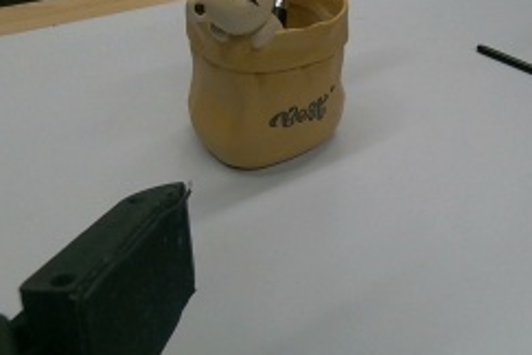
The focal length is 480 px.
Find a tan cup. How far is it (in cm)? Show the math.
Position in the image: (263, 90)
Edge pixels: (192, 72), (341, 68)
Apparent size = sqrt((341 - 192)^2 + (72 - 68)^2) = 149 px
Physical size ≈ 7.4 cm
Depth = focal length * physical size / apparent size = 480 * 7.4 / 149 = 23.8 cm
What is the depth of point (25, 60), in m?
0.31
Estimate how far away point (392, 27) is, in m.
0.39
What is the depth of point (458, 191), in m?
0.26
